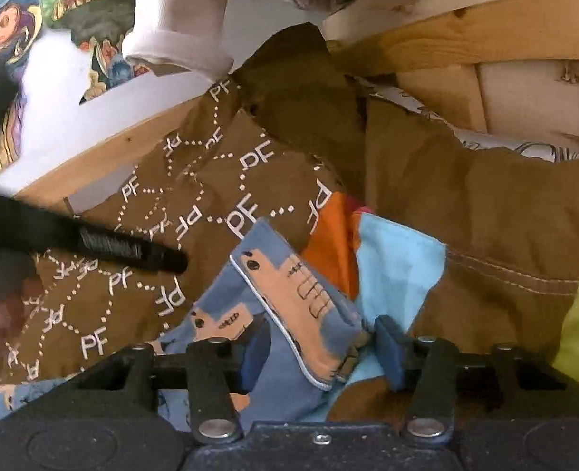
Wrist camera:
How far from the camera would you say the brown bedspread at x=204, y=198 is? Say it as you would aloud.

Three hundred thirty-one millimetres.

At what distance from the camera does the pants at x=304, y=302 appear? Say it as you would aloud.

One hundred eighty-eight millimetres.

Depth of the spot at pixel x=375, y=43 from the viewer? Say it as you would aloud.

Four hundred seventeen millimetres.

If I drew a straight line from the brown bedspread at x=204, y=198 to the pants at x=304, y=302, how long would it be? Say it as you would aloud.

One hundred eighty-three millimetres.

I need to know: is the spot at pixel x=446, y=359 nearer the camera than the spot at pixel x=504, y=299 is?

Yes.

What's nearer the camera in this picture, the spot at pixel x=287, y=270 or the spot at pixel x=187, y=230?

The spot at pixel x=287, y=270.

